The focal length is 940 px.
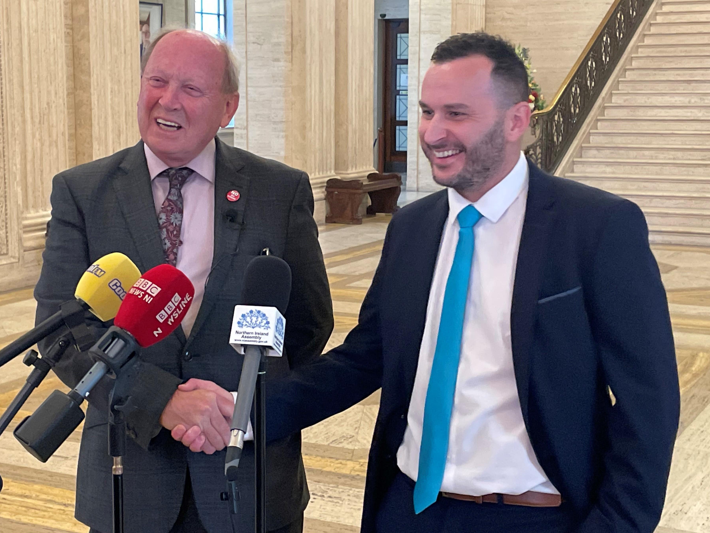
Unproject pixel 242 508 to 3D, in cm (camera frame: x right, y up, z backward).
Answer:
(-26, -57, -220)

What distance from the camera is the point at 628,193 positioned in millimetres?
13195

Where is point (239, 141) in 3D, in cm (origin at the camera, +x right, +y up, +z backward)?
(-162, 176, -1311)

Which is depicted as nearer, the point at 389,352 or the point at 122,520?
the point at 122,520

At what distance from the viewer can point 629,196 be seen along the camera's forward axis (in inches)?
518

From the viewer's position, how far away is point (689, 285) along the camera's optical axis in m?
9.13

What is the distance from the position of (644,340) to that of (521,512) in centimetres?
43

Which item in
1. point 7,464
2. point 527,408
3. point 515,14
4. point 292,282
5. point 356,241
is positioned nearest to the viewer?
point 527,408

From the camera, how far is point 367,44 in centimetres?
1435

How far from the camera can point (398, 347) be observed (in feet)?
6.75

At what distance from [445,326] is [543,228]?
285mm

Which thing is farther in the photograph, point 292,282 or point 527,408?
point 292,282

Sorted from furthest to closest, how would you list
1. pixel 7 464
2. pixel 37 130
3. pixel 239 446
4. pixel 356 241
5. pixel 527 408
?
pixel 356 241 → pixel 37 130 → pixel 7 464 → pixel 527 408 → pixel 239 446

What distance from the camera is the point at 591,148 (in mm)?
14442

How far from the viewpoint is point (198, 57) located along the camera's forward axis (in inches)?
87.6

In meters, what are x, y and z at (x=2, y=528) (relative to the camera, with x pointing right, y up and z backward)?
(-1.42, -1.05, -3.74)

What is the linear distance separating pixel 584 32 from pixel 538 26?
34.6 inches

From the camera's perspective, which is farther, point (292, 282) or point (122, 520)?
point (292, 282)

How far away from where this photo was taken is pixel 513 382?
6.29 ft

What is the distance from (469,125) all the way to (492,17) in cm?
1729

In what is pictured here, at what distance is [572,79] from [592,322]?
518 inches

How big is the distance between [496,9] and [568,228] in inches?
679

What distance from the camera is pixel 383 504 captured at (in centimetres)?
208
